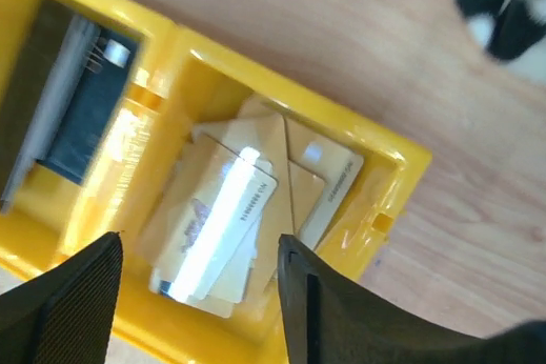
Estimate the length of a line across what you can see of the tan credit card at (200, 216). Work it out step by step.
Actual span: about 9.6 cm
Edges: (158, 271), (255, 148)
Span in pixels = sqrt((255 - 158)^2 + (271 - 148)^2) = 157 px
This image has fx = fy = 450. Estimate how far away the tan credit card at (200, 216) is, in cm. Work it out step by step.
Depth = focal length * actual span / span in pixels = 450 * 9.6 / 157 = 27.5 cm
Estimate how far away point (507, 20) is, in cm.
22.0
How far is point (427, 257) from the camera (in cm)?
26.4
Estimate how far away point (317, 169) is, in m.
0.26
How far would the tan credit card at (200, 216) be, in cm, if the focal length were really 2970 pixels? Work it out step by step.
Depth = focal length * actual span / span in pixels = 2970 * 9.6 / 157 = 181.6 cm
